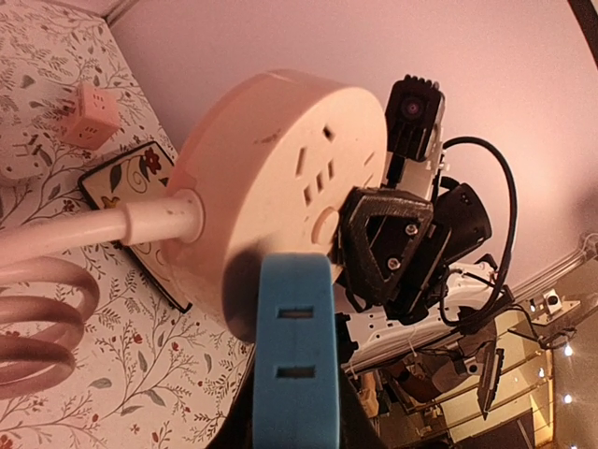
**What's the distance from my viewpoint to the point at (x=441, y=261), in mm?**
Approx. 254 millimeters

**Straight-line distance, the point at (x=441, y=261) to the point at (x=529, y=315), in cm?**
Approx. 60.5 centimeters

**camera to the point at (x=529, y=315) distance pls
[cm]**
Approx. 61.2 centimeters

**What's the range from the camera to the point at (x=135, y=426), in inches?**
Approx. 9.3 inches

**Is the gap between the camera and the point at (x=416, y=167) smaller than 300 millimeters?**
Yes

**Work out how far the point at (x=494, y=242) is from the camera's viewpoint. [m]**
Approx. 0.591 meters

